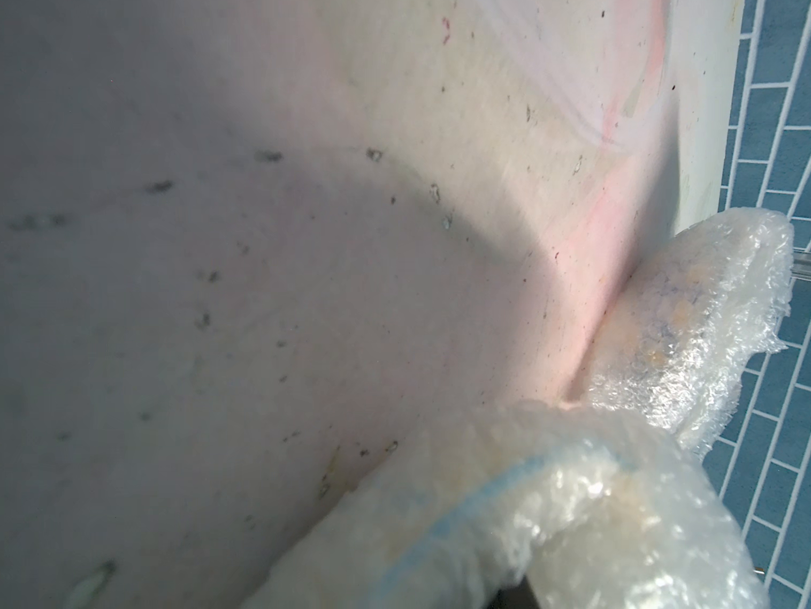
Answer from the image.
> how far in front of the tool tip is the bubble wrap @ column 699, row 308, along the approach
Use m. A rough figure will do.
~0.12 m
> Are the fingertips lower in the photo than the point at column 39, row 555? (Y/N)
N
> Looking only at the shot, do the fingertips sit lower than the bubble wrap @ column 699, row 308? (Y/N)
Y
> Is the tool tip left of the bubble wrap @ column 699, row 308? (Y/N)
Y
